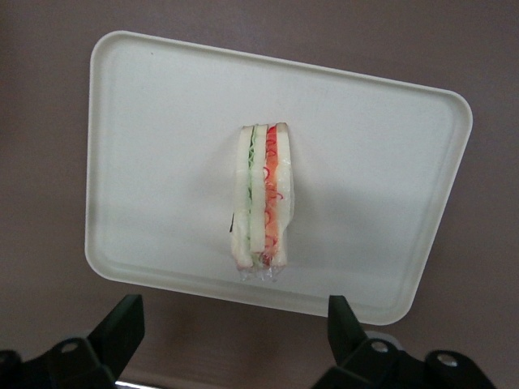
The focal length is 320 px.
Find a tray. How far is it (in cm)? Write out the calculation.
Position in the image: (145, 146)
Endpoints: (88, 150), (442, 214)
Apparent size = sqrt((442 - 88)**2 + (214 - 150)**2) = 360 px
Real size ~ 38.5 cm
Distance from the camera = focal length * real size / apparent size = 320 * 38.5 / 360 = 34.2 cm
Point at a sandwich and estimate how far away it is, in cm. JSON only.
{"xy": [262, 197], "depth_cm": 26.3}
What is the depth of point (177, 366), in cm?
40.4
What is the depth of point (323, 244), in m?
0.352
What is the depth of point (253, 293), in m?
0.371
